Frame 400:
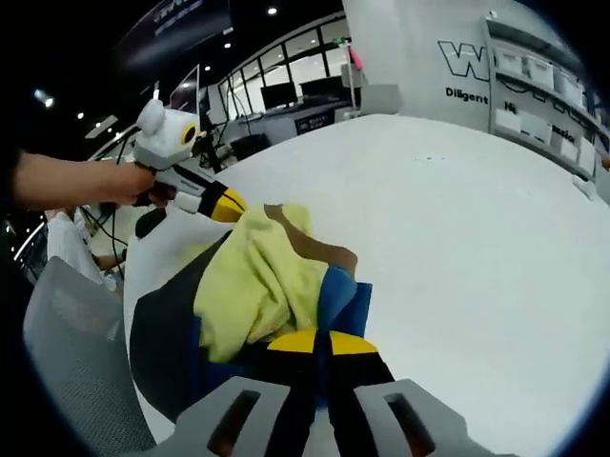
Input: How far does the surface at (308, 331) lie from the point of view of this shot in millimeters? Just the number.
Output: 101
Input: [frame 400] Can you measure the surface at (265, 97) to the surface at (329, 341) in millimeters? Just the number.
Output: 3015
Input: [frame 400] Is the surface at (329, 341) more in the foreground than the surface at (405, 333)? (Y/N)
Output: Y
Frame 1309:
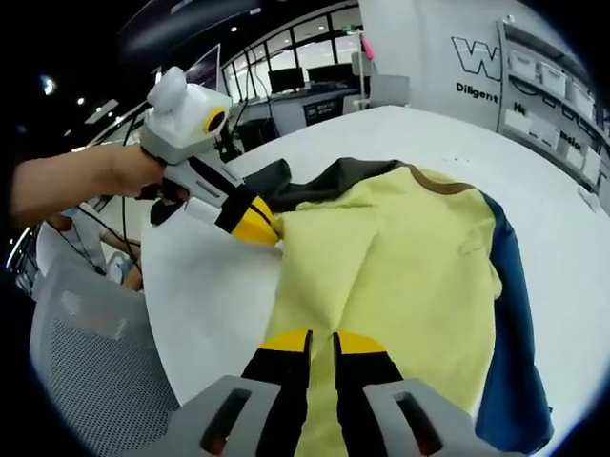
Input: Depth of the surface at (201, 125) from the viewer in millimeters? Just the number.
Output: 127
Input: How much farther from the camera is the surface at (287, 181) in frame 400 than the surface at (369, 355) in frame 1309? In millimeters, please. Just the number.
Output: 286
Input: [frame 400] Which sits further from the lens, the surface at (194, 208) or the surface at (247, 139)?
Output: surface at (247, 139)
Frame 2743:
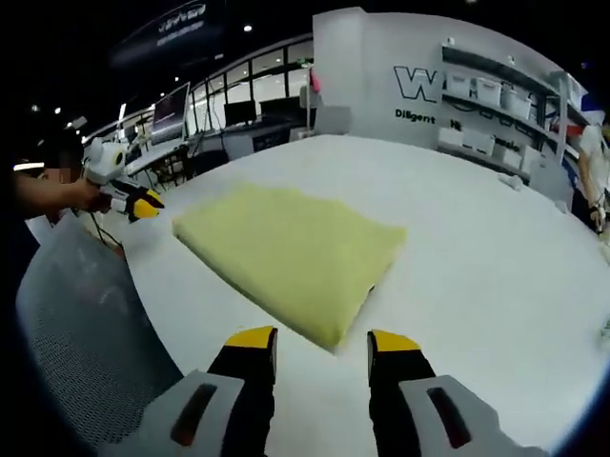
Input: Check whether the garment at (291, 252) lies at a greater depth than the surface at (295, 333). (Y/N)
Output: Y
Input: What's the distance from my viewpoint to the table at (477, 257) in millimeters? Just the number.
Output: 229
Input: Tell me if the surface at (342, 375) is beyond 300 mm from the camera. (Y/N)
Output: N
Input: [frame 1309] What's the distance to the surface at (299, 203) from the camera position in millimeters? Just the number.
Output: 270
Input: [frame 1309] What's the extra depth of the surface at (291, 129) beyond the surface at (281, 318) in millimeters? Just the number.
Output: 1897
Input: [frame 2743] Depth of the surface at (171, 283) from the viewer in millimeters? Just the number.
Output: 215
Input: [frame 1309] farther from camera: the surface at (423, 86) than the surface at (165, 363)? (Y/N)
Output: Y
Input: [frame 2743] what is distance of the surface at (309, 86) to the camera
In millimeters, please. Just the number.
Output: 2110
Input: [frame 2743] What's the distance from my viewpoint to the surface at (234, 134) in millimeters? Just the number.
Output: 2067
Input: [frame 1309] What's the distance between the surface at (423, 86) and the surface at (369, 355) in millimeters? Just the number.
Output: 2674
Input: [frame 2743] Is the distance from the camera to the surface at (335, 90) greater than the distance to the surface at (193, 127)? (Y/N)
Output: N
